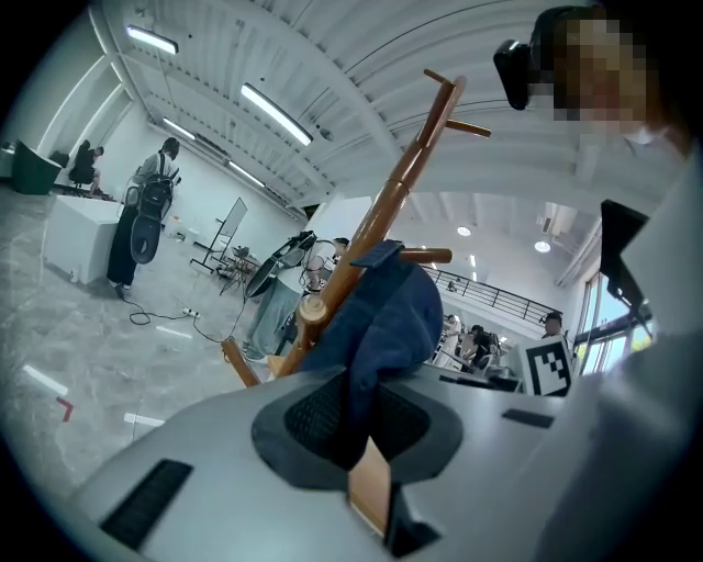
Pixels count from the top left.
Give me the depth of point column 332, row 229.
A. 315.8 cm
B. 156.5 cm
A
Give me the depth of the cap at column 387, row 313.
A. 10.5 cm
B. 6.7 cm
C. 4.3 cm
A
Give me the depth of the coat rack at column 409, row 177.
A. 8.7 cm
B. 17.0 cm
B
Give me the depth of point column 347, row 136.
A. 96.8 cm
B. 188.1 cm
B
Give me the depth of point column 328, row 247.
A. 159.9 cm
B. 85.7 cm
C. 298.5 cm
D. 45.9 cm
A
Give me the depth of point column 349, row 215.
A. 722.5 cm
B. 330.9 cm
B
